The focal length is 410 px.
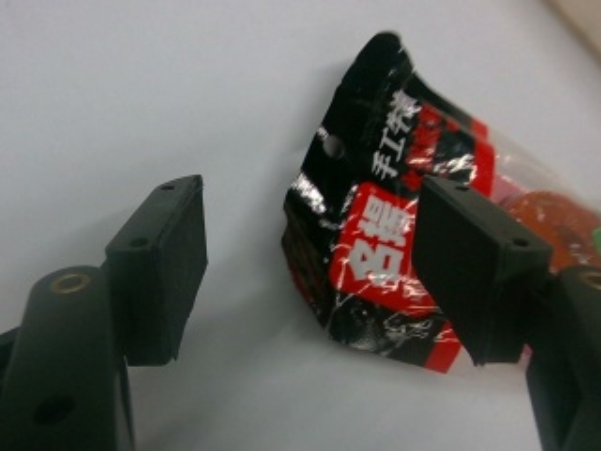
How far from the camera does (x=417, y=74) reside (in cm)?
16.9

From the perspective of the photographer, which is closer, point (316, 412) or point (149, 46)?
point (316, 412)

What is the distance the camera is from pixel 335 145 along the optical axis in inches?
5.55

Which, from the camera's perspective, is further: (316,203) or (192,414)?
(316,203)

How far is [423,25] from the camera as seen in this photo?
0.204 metres

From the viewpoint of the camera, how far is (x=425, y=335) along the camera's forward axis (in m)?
0.126

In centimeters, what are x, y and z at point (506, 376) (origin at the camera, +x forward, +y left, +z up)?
(14.0, -6.9, -5.1)

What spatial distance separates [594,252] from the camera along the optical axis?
0.146 meters

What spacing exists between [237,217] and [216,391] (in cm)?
5.2

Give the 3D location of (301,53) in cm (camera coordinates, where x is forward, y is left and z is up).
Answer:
(16.9, 0.0, 7.1)

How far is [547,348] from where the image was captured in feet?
0.233

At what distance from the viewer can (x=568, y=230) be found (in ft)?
0.484

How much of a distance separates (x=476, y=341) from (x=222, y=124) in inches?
4.11

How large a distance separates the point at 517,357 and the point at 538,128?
0.510ft

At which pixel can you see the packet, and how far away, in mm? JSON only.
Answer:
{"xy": [376, 233], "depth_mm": 133}

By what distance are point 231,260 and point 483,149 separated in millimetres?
109

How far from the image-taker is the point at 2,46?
0.419 ft

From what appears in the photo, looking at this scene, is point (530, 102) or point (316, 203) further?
point (530, 102)
